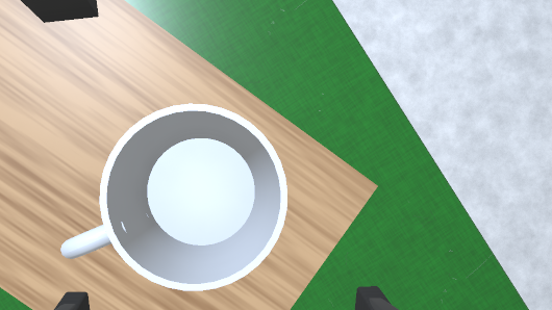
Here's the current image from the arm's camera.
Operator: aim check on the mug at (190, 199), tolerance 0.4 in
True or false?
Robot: False.
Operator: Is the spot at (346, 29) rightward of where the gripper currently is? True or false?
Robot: True.
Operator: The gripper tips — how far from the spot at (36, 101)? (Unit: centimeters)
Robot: 20.6
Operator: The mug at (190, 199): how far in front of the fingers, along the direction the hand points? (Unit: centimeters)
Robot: 13.1
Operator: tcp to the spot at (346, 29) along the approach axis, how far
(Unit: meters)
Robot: 0.170
